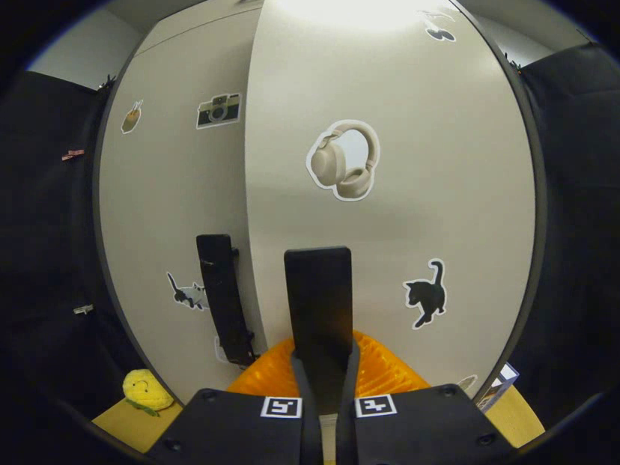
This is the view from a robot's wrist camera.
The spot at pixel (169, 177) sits 8.8 inches from the camera.
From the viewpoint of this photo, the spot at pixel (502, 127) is 4.4 inches away.
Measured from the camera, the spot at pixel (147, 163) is 8.9 inches away.
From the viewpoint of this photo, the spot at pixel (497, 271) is 5.3 inches away.
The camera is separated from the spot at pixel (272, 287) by 5.4 inches.
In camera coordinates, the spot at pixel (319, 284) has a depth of 4.0 inches.
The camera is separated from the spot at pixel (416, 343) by 5.8 inches.
